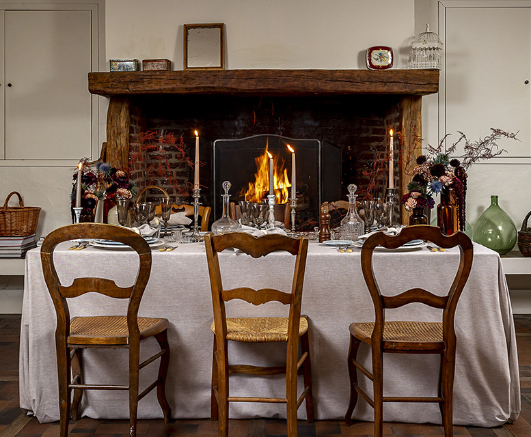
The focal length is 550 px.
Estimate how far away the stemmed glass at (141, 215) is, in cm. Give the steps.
Edge pixels: (142, 203), (142, 224)
Physical size ≈ 9.8 cm
Size in the image = 224 − 203 = 21 px
Distance = focal length × physical size / size in the image = 550 × 9.8 / 21 = 256.7 cm
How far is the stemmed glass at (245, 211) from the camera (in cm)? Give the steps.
Edge pixels: (244, 200), (244, 224)
Physical size ≈ 11.3 cm
Size in the image = 224 − 200 = 24 px
Distance = focal length × physical size / size in the image = 550 × 11.3 / 24 = 259.0 cm
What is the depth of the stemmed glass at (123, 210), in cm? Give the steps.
Edge pixels: (123, 199), (121, 225)
Physical size ≈ 12.5 cm
Size in the image = √((123 − 121)² + (225 − 199)²) = 26 px
Distance = focal length × physical size / size in the image = 550 × 12.5 / 26 = 264.4 cm
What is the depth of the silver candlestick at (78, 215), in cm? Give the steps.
Edge pixels: (77, 207), (77, 223)
Physical size ≈ 7.7 cm
Size in the image = 223 − 207 = 16 px
Distance = focal length × physical size / size in the image = 550 × 7.7 / 16 = 264.7 cm
